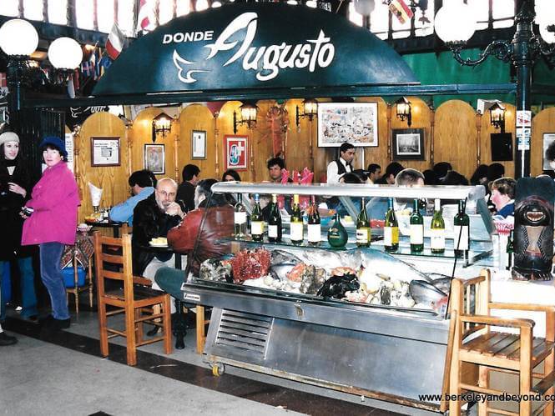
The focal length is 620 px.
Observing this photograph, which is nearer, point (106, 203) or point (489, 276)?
point (489, 276)

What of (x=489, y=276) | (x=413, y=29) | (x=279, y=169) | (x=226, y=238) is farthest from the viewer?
(x=413, y=29)

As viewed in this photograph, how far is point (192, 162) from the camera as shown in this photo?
12136 millimetres

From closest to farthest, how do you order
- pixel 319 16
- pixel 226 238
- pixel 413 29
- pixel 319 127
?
1. pixel 226 238
2. pixel 319 16
3. pixel 319 127
4. pixel 413 29

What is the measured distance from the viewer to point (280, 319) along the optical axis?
4509 mm

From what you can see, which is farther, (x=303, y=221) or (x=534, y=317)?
(x=303, y=221)

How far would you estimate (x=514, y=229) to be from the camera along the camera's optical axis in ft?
13.2

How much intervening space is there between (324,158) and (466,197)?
11449mm

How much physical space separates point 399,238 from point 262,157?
956 cm

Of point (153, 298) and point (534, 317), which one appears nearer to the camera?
point (534, 317)

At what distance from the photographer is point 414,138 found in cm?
1345

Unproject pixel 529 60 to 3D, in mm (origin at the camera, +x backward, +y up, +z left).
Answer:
(-5037, 1182, -2017)

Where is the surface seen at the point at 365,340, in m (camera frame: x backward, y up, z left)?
(-4.12, -0.87, -0.58)

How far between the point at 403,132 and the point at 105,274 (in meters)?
9.60

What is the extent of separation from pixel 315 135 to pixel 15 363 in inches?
411

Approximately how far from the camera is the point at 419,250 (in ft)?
13.9

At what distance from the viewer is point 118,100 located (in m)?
6.69

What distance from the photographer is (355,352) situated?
13.5 feet

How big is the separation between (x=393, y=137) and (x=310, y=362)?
10.0m

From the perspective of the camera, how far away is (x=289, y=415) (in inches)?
160

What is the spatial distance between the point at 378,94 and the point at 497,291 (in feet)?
7.64

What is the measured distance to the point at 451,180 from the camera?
7.97 m

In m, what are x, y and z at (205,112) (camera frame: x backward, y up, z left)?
(-12.40, 1.91, 1.43)
